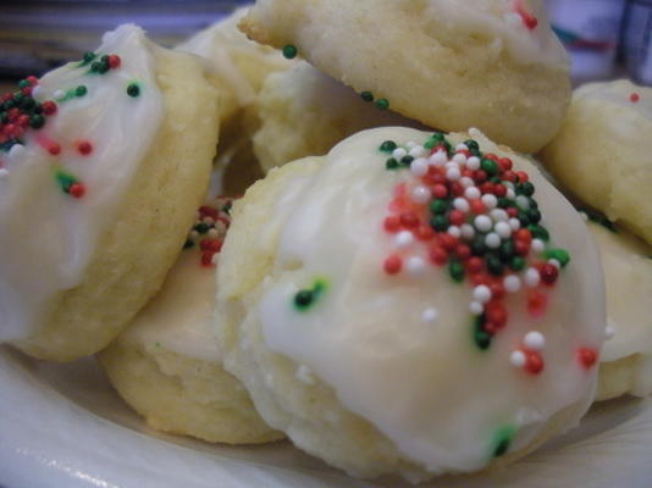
Depth check: is the point at (340, 403) in front of the point at (585, 187) from the camera's point of view? Reply YES or NO. YES
Let me know the depth of the frosted cookie at pixel (412, 304). Give it in millimeters. Roughly is fine. approx. 120mm
Along the viewing direction, how far away is the point at (491, 367)? Give it in millimeters. Roughly is fine. approx. 120mm
How far off is the point at (153, 186) from whoever took this picture? Give it in millimeters. Roughly is fine. approx. 142mm
I'd like to know the distance between the point at (153, 186) and the frosted cookie at pixel (412, 304). Give it in millimeters. Roughly is fine. approx. 43mm
